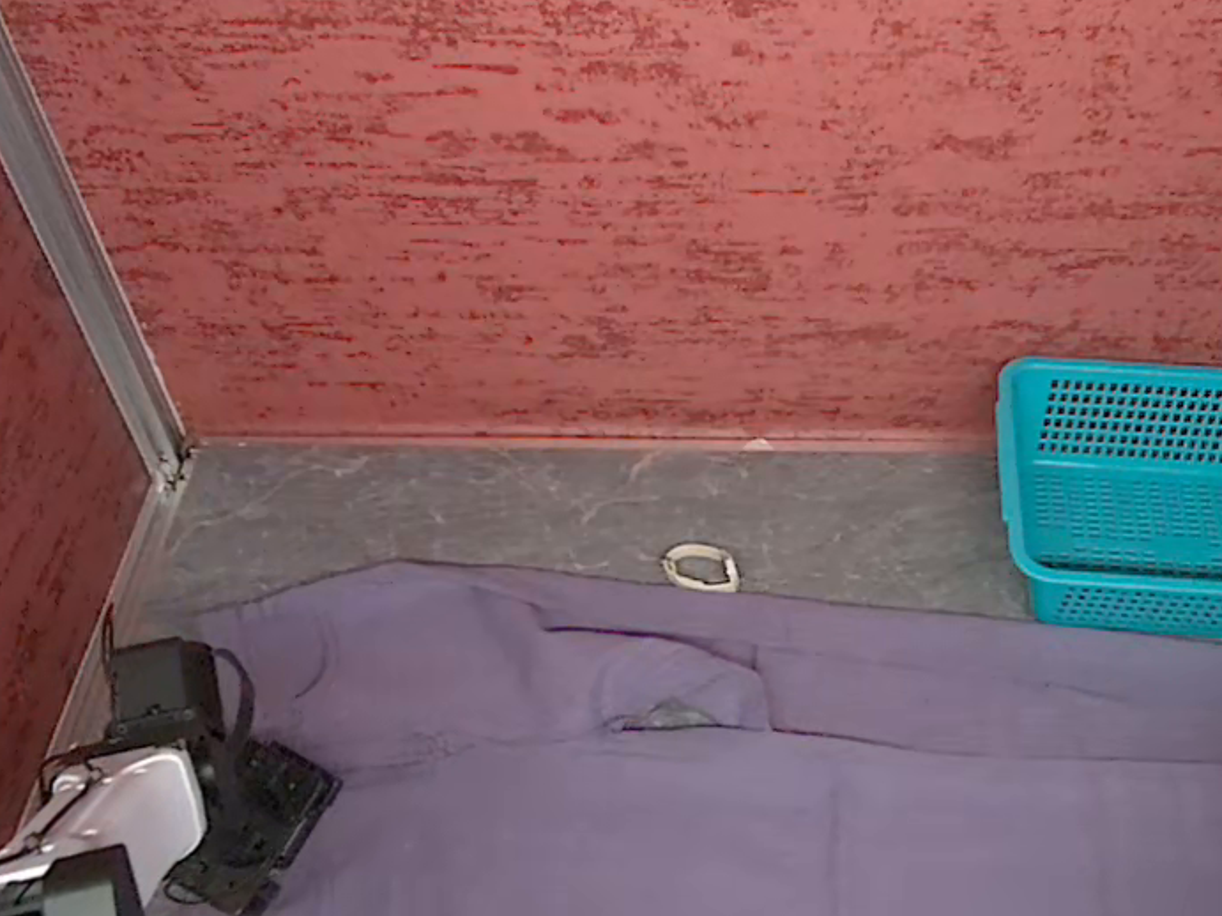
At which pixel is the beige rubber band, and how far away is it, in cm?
(701, 573), 114.7 cm
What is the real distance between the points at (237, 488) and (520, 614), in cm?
33.9
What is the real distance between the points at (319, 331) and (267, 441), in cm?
14.9
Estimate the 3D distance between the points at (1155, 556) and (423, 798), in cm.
67.1
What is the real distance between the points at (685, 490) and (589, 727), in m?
0.291
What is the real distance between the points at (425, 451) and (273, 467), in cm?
14.4
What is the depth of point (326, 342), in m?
1.179
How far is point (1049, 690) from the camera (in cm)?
105.9
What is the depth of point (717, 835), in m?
1.023
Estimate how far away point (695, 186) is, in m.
1.045
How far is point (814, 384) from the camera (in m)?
1.216
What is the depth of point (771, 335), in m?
1.169
